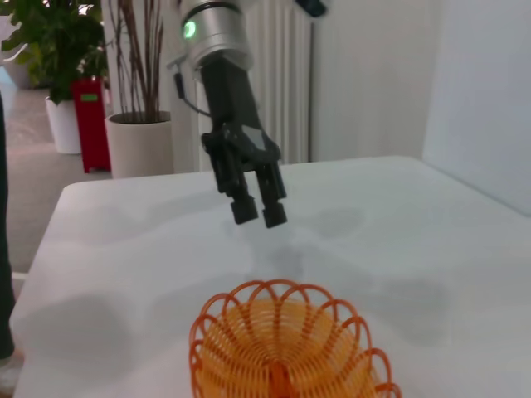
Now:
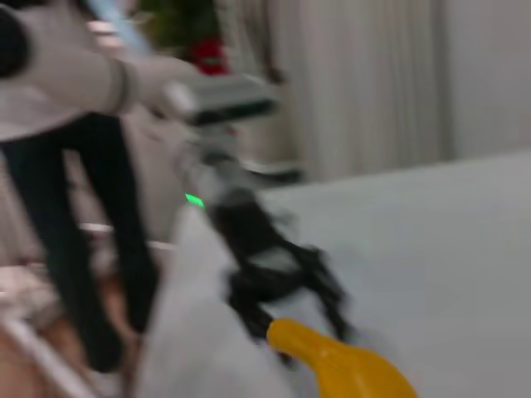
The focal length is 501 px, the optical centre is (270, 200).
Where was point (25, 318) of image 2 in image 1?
out of view
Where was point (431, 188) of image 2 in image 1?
[311, 180]
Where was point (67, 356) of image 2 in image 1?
out of view
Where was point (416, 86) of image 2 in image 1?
[292, 128]
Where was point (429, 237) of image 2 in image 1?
[310, 210]
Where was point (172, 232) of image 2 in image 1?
[33, 266]
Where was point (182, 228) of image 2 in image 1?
[70, 203]
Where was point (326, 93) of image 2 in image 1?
[210, 129]
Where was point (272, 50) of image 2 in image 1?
[157, 91]
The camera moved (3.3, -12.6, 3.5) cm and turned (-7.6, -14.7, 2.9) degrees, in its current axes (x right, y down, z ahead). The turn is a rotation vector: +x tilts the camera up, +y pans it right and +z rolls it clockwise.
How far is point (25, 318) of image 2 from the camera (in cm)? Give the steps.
Match in image 1: out of view, so can't triangulate
Estimated depth ≈ 169.5 cm
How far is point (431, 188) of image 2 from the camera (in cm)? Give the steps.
Match in image 1: (311, 180)
Lens distortion: small
With the camera's turn undone = (311, 180) rotated by (7.6, 14.7, -2.9) degrees = (445, 104)
Disparity in y = 104 − 188 = -84 px
Pixels from centre = 104 − 200 = -96 px
Depth = (focal length × move down − pixels from centre × move ahead) ÷ disparity = (501 × (-12.6) − (-96) × 3.5) ÷ (-84) = (-6312.6 − (-336)) ÷ (-84) = -5976.6 ÷ (-84) = 71.2 cm
